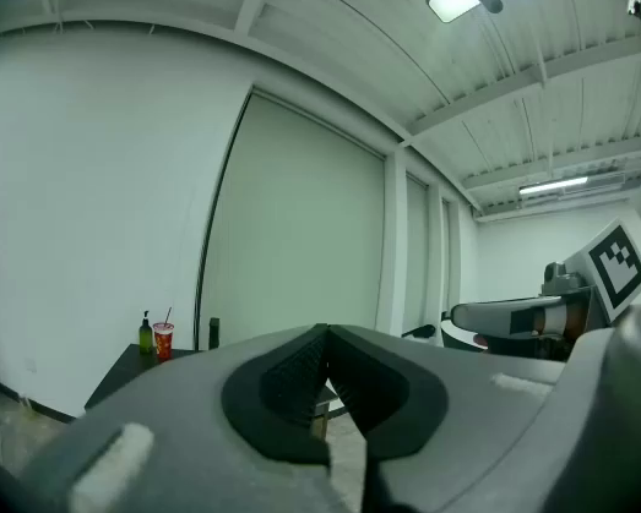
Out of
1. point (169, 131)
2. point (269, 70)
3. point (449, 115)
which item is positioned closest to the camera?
point (169, 131)

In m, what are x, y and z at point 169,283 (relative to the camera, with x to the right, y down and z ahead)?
(-0.728, 0.148, 0.750)

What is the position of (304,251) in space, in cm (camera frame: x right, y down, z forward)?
(-11.3, -3.4, 129.9)

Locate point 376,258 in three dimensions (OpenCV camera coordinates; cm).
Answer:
(52.4, 2.8, 167.1)

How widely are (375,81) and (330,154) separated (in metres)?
0.77

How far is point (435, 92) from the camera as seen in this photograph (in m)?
1.07

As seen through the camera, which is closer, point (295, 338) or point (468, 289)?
point (295, 338)

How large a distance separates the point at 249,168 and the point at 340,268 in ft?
3.27

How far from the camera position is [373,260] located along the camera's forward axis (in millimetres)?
1646

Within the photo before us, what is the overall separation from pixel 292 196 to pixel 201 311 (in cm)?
95.1

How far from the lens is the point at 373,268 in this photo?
1.65 meters

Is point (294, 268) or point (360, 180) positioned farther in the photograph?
point (360, 180)

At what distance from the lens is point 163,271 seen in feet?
2.41

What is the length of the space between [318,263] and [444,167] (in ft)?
6.92

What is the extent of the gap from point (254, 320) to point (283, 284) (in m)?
0.30

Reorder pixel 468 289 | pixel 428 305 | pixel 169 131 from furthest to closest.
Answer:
pixel 468 289 → pixel 428 305 → pixel 169 131

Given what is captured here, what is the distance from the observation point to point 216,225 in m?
1.00

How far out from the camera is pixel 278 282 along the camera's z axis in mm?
1207

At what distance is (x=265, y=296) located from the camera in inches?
45.68

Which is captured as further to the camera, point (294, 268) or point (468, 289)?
point (468, 289)

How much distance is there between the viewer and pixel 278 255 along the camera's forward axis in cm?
120.6

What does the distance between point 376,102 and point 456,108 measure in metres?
0.74

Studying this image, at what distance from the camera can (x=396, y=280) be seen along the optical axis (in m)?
1.59
